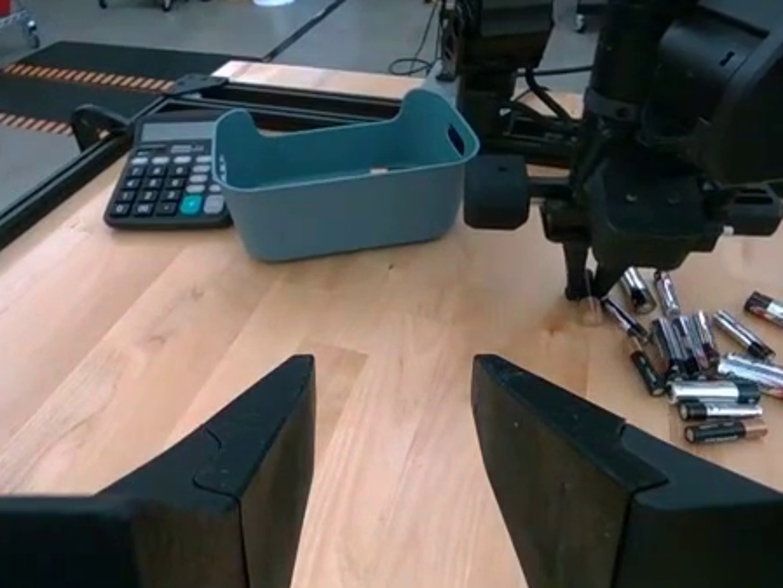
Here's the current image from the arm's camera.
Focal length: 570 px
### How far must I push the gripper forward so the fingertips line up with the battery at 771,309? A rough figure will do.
262 millimetres.

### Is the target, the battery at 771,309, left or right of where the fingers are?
Right.

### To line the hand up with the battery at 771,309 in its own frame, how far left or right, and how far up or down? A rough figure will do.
281 millimetres right, 91 millimetres down.

